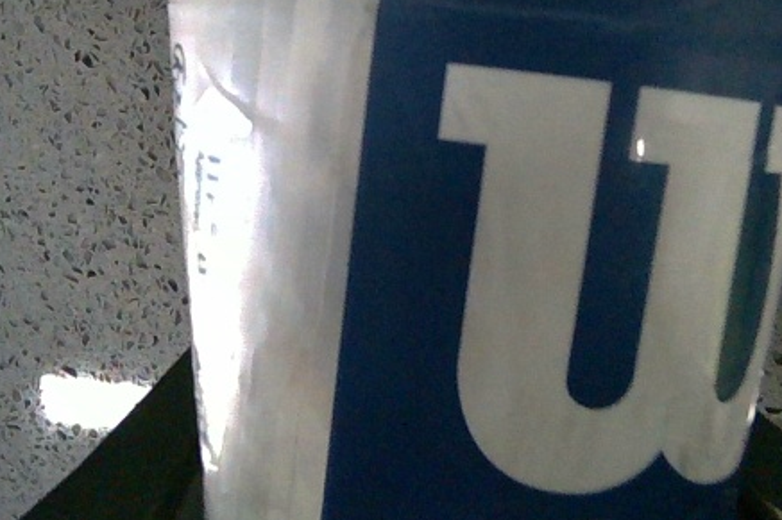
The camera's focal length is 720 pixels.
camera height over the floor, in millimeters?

The camera is at 123 millimeters.

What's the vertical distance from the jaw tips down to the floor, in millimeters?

I'd estimate 30 millimeters.

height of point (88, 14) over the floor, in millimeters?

Its height is 0 millimeters.

